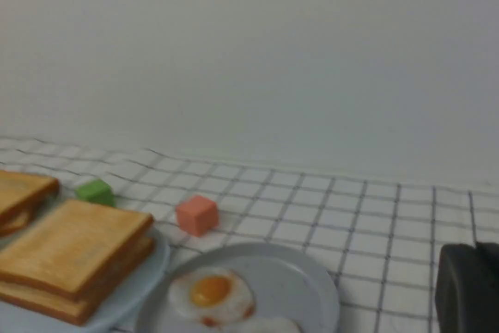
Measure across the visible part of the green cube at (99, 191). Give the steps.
Physical size ≈ 4.4 cm
Edge pixels: (78, 187), (112, 194)
Size in pixels = √((112 - 78)² + (194 - 187)²) = 35 px
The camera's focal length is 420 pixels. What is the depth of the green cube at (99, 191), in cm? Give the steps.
Depth = focal length × physical size / size in pixels = 420 × 4.4 / 35 = 52.8 cm
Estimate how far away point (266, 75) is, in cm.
59.2
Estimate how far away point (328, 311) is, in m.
0.403
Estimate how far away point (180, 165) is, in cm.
66.6
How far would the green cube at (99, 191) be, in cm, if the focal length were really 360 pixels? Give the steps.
Depth = focal length × physical size / size in pixels = 360 × 4.4 / 35 = 45.3 cm
